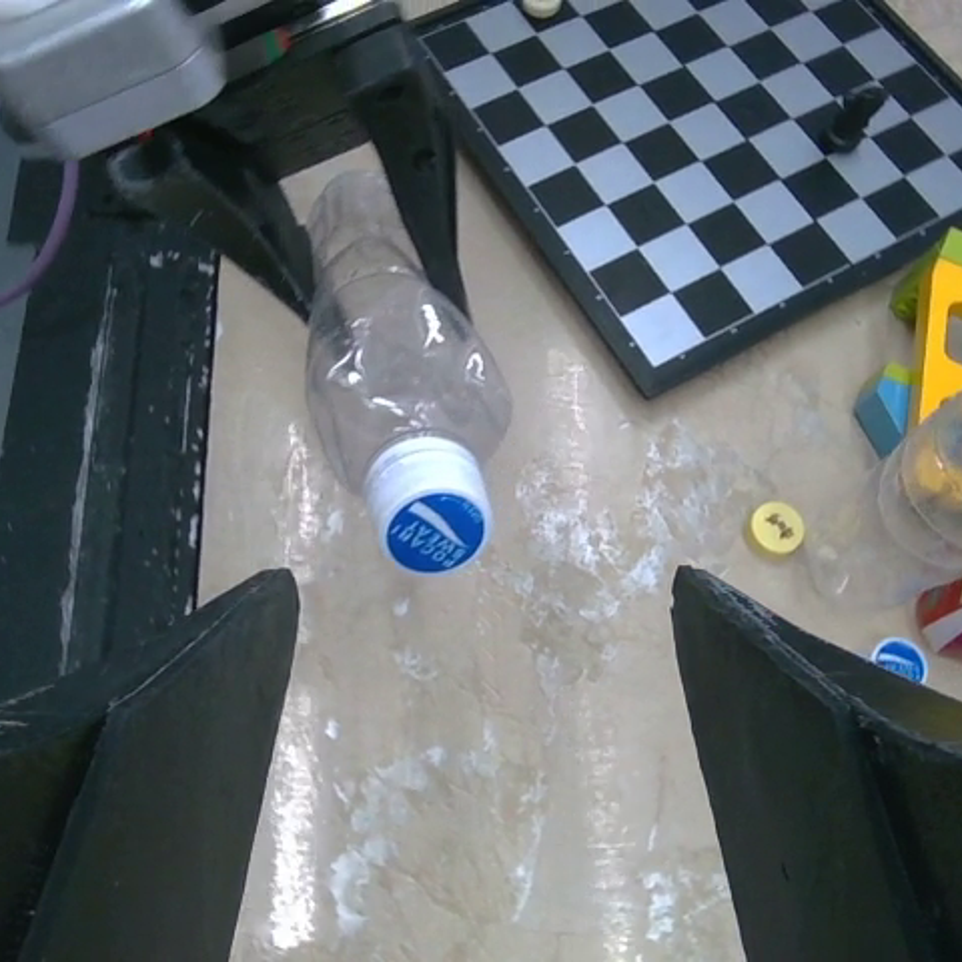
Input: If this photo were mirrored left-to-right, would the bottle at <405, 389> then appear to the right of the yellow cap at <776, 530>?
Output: yes
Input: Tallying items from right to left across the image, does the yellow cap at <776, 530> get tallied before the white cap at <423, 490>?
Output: yes
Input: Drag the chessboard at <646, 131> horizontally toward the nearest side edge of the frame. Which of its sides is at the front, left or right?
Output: right
